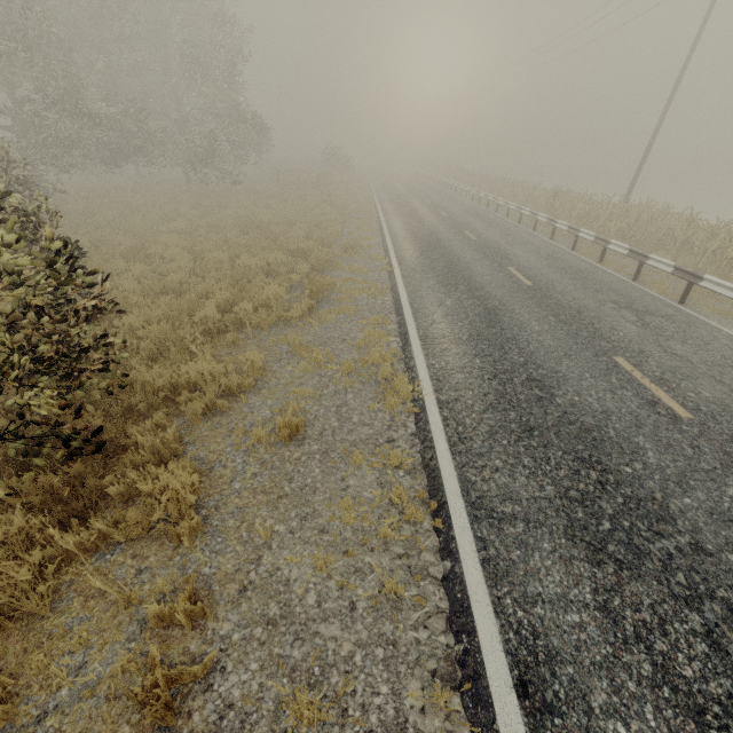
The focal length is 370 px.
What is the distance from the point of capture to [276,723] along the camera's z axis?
2529 millimetres

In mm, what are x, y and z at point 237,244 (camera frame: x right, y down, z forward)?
(-4612, -4366, 13117)

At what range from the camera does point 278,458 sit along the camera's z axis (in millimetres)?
4648

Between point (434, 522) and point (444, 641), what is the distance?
3.56 ft

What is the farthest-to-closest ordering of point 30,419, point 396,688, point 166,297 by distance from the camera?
1. point 166,297
2. point 30,419
3. point 396,688

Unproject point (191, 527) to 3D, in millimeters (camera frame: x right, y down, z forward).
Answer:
(-1728, 1592, 3627)

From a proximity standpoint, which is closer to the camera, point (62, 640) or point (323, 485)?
point (62, 640)

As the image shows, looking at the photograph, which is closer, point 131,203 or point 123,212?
point 123,212

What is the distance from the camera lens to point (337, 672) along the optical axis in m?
2.79

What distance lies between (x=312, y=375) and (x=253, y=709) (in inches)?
173

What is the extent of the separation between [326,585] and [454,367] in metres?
4.11

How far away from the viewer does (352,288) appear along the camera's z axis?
9.88 m

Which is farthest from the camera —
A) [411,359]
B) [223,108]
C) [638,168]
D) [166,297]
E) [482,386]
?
[223,108]

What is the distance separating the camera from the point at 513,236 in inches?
643

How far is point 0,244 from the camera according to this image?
10.4 ft

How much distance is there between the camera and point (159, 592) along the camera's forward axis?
322 centimetres

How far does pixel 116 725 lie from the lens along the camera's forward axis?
8.17ft

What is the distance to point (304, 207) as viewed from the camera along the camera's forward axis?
1991 centimetres

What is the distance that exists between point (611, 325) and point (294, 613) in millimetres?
8260

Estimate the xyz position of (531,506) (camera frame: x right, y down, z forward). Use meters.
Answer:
(1.76, 1.50, 3.91)

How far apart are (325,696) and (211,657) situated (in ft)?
2.94

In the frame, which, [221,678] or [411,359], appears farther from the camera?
[411,359]
